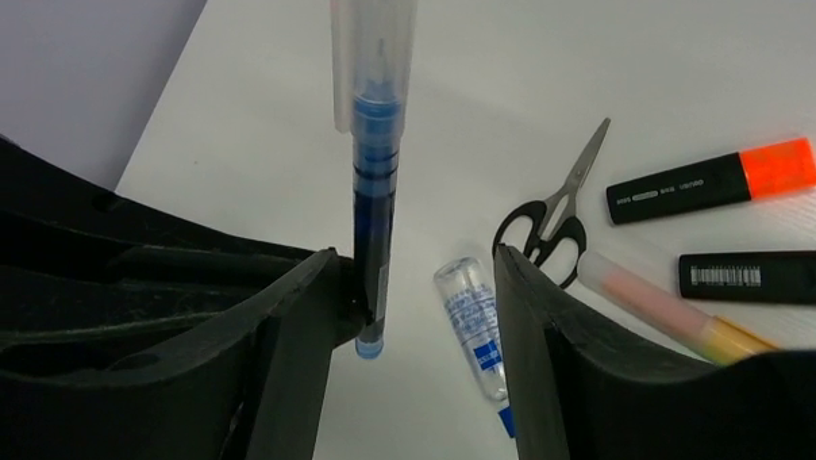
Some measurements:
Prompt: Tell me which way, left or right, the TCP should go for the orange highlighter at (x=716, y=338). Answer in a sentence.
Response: To grasp the orange highlighter at (x=716, y=338), the jaws have to slide right.

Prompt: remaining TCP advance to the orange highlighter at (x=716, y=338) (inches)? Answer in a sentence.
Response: For the fingertips to be even with the orange highlighter at (x=716, y=338), the arm must advance 1.2 in.

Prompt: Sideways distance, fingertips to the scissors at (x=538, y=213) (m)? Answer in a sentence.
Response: The left/right gap between the gripper fingers and the scissors at (x=538, y=213) measures 0.072 m to the right.

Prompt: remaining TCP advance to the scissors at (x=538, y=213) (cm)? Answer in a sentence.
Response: Moving straight along its axis, the tool tip reaches the level of the scissors at (x=538, y=213) after 12.7 cm.

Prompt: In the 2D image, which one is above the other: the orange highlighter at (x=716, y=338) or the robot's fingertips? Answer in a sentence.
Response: The robot's fingertips appear above the orange highlighter at (x=716, y=338) in the 2D image.

